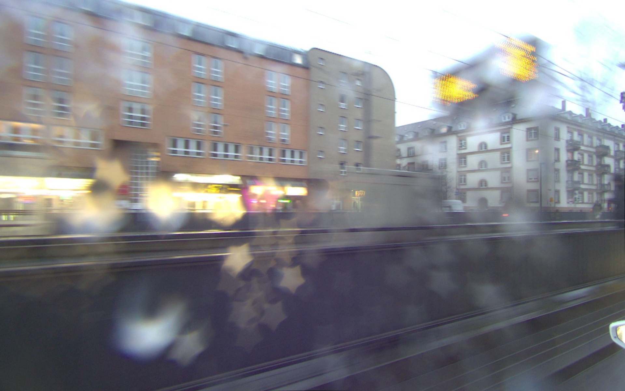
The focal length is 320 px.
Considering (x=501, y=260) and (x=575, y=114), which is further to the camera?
(x=575, y=114)

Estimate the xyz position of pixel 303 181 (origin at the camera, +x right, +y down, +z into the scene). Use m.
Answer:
(-1.32, -1.88, 38.29)

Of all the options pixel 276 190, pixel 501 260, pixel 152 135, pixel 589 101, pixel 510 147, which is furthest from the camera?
pixel 510 147

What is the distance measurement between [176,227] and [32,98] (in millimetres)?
25140

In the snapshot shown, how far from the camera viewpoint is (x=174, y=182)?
100 feet

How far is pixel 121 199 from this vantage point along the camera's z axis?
29901mm

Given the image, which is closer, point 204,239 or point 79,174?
point 204,239

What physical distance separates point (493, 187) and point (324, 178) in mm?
33857

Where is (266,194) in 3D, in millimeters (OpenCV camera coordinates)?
(-5522, -380, 36737)

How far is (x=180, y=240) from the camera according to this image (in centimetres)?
1005

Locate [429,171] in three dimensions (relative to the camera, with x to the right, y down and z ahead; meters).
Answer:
(1.25, -0.28, 3.51)

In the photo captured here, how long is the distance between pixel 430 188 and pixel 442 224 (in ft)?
1.32

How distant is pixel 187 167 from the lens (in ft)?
104

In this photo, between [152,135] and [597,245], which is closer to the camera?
[597,245]

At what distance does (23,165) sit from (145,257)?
608 centimetres

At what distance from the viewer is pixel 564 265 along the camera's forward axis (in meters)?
4.10

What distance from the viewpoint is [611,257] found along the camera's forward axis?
485 cm

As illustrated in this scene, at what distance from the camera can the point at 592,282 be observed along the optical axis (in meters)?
4.48

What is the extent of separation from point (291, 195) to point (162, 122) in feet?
50.9

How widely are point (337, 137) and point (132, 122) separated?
2238 cm

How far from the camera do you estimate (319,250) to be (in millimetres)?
10445

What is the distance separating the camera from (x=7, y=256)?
8006 millimetres

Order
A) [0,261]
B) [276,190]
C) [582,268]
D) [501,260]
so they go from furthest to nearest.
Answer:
1. [276,190]
2. [0,261]
3. [582,268]
4. [501,260]
